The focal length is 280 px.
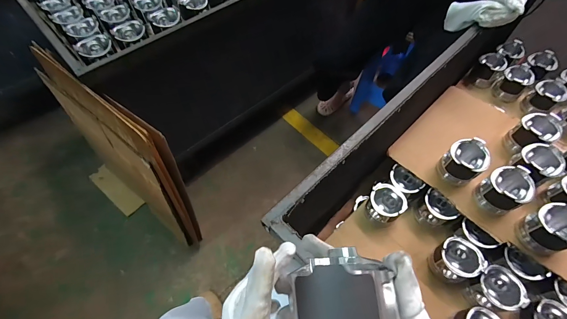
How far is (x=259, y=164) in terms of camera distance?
1.282 meters

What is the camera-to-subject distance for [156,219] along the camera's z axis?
1144 millimetres

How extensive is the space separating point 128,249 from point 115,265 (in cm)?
6.6

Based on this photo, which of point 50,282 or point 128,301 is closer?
point 128,301

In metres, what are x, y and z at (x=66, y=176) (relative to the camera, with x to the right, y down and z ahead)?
(-1.023, 0.080, 1.305)

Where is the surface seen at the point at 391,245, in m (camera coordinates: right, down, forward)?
(0.259, 0.205, 0.665)

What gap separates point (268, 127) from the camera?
4.621 ft

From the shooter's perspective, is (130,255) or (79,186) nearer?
(130,255)

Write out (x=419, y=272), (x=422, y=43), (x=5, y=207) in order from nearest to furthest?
1. (x=419, y=272)
2. (x=422, y=43)
3. (x=5, y=207)

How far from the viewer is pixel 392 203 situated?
2.283 ft

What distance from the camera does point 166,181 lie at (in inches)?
28.16

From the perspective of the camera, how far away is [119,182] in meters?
1.176

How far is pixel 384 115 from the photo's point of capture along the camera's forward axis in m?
0.541

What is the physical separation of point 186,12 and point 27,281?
3.746 ft

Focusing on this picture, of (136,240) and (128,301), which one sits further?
(136,240)

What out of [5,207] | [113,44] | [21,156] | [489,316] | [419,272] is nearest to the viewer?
[489,316]

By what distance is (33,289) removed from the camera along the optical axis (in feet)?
3.407

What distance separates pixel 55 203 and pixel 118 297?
0.586m

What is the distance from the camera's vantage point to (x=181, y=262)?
41.20 inches

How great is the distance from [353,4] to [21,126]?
5.537 ft

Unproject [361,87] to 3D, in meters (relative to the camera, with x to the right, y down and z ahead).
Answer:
(0.372, -0.341, 1.322)

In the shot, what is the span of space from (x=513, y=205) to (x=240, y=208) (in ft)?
2.982

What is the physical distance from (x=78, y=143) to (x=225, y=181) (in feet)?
2.547
